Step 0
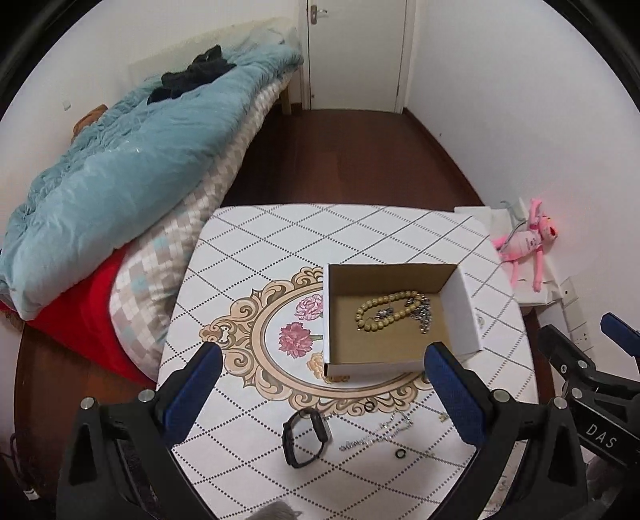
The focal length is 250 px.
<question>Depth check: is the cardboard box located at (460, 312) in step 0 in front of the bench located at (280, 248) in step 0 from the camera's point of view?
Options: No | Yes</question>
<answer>Yes</answer>
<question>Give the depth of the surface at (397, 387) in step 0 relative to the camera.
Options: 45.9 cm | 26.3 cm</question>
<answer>26.3 cm</answer>
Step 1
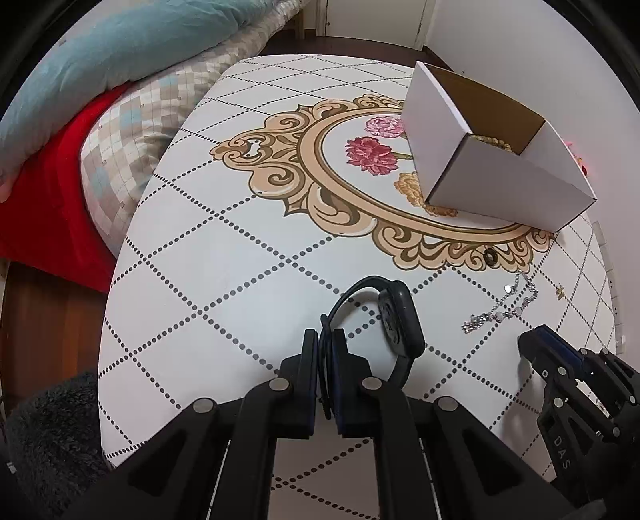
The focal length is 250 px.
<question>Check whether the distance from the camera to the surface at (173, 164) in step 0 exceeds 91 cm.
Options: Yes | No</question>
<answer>No</answer>
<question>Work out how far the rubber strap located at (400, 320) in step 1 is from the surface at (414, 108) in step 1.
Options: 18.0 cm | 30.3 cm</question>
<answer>18.0 cm</answer>
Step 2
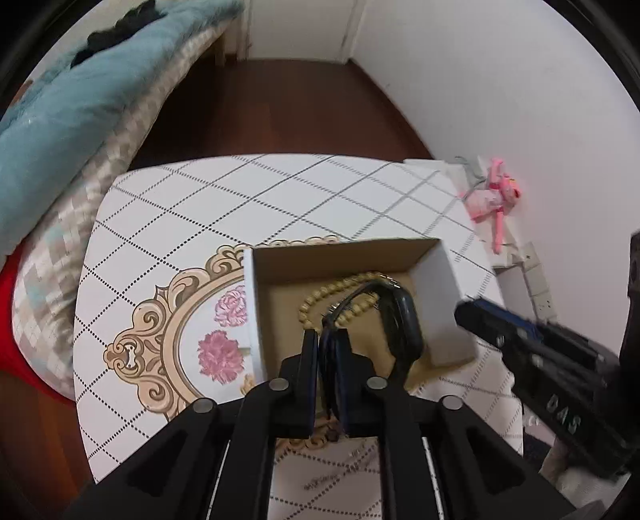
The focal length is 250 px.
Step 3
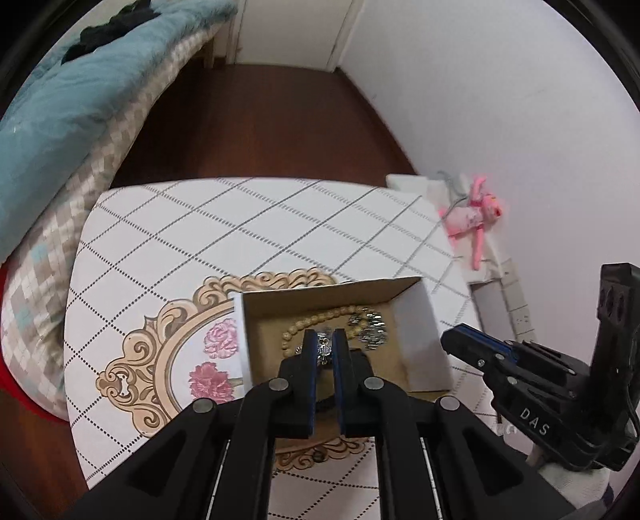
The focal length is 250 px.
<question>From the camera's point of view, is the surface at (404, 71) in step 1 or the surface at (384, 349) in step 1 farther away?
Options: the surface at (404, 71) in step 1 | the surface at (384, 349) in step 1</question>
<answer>the surface at (404, 71) in step 1</answer>
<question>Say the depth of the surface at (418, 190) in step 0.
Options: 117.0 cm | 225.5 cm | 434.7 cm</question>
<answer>117.0 cm</answer>
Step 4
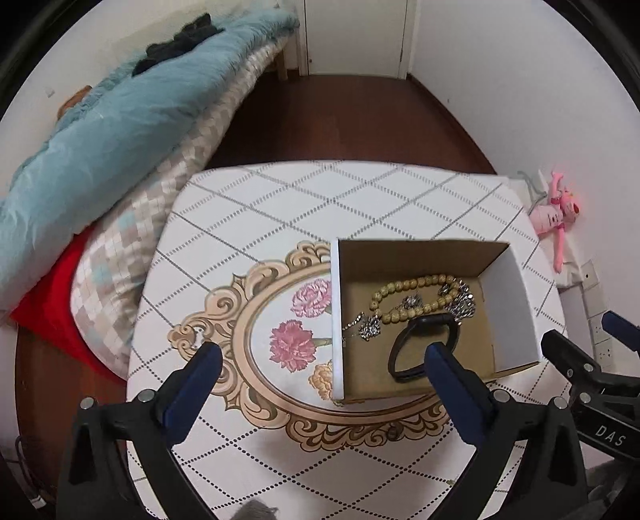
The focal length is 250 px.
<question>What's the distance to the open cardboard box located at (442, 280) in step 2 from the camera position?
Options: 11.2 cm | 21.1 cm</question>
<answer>21.1 cm</answer>
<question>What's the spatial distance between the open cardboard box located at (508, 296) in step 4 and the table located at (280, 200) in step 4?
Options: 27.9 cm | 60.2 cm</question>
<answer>27.9 cm</answer>
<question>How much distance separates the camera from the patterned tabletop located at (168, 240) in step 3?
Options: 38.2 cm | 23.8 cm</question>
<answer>23.8 cm</answer>
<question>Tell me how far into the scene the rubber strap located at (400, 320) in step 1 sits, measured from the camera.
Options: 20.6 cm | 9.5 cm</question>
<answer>9.5 cm</answer>
